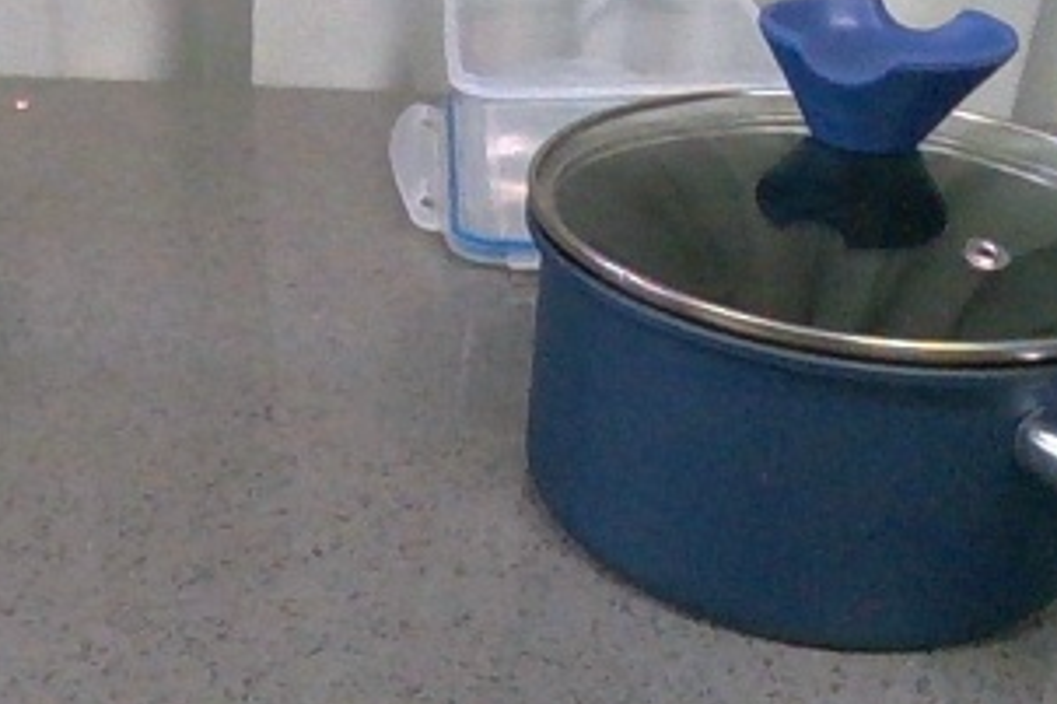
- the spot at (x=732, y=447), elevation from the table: 56 mm
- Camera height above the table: 225 mm
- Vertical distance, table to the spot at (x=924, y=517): 45 mm
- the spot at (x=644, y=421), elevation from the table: 54 mm
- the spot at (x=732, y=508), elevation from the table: 39 mm
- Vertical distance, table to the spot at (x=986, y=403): 75 mm
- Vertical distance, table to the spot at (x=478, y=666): 0 mm
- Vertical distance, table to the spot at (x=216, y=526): 0 mm
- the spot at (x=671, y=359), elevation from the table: 74 mm
